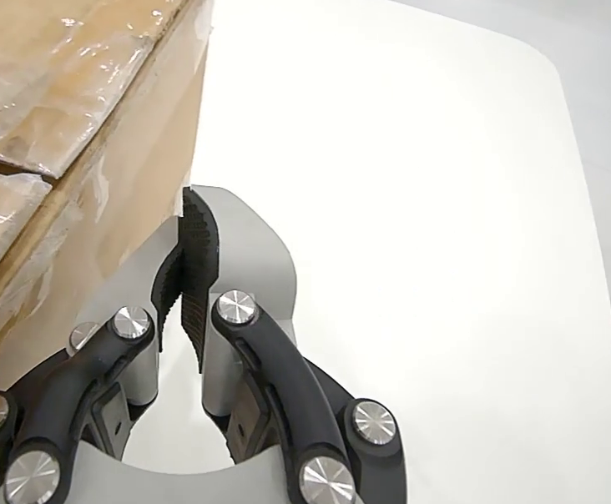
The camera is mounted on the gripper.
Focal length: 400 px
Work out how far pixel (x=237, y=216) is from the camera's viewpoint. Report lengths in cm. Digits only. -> 10.2
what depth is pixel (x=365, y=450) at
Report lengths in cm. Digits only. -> 7.5
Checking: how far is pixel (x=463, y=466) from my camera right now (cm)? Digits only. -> 24.6
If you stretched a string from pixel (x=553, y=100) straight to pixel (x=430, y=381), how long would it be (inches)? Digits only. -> 13.4
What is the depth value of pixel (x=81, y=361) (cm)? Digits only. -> 7.1
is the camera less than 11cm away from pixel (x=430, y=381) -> Nope
